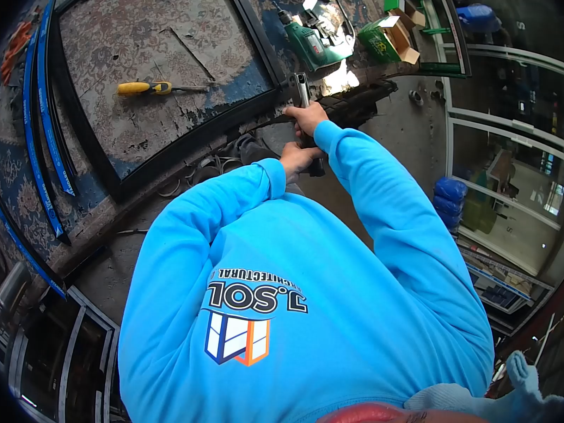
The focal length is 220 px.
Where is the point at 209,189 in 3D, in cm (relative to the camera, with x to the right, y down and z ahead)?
(-11.0, -3.3, 31.6)

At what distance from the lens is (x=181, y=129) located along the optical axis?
0.419m

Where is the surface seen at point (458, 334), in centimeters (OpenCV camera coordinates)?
(17.3, 12.5, 13.5)

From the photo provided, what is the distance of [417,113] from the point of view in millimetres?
1851

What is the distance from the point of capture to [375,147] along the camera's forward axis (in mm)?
344

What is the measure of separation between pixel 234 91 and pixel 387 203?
15.76 inches

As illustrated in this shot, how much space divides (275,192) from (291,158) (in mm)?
77

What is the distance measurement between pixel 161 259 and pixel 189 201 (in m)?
0.102

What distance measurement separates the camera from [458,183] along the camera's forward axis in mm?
2152

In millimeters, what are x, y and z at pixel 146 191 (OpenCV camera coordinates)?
(-312, -45, 428)

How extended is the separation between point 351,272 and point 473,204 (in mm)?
3334

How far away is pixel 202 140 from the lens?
445mm

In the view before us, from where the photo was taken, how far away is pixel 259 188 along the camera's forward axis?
1.196 ft

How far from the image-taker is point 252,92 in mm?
455

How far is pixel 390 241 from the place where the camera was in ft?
0.939

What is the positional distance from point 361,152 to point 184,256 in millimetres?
313

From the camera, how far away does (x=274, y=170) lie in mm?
379

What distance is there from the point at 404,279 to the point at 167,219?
12.59 inches
